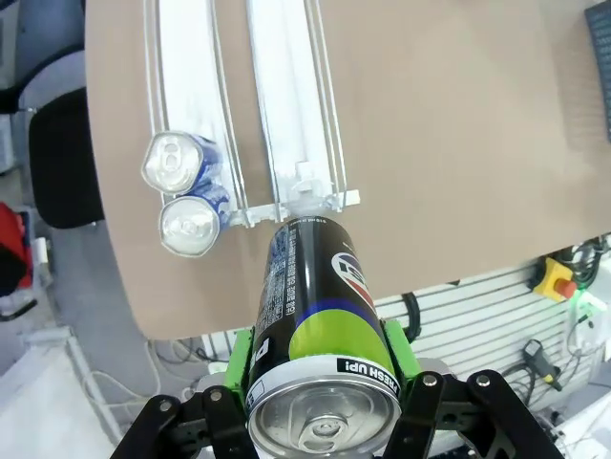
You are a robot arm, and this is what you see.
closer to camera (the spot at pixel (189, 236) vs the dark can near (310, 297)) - the dark can near (310, 297)
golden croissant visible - no
